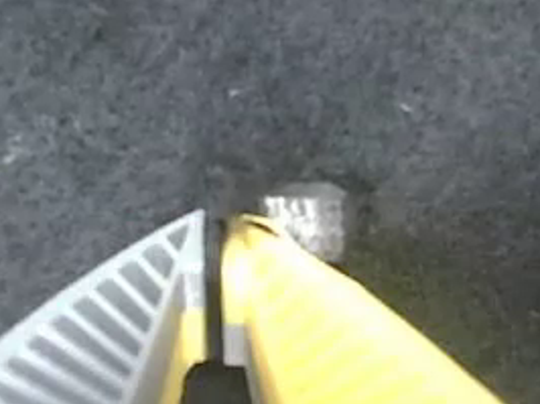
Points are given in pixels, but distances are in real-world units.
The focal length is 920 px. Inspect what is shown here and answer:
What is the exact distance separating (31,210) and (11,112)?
13 millimetres

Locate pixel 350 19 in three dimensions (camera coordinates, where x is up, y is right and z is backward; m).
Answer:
(0.022, 0.010, -0.112)

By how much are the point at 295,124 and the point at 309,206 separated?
11 mm

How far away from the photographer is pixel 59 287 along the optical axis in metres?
0.12

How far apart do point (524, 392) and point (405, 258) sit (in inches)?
0.98

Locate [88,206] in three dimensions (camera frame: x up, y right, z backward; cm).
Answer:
(0.0, -2.3, -12.0)

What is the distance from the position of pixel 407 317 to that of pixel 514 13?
0.04 meters

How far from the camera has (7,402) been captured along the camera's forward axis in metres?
0.09

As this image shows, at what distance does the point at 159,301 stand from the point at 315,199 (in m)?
0.03

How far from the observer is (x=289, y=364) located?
9.8 cm

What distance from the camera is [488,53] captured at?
0.369 feet

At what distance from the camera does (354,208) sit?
0.390 feet

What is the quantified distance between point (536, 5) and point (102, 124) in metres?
0.06

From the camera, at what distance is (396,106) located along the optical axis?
0.377ft

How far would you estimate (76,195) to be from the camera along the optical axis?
12.0cm

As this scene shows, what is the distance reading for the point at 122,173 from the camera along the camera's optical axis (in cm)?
11.8

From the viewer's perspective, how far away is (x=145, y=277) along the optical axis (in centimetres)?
11.0

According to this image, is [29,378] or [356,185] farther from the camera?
[356,185]

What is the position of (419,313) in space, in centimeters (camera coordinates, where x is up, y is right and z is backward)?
(-1.4, 1.9, -12.3)
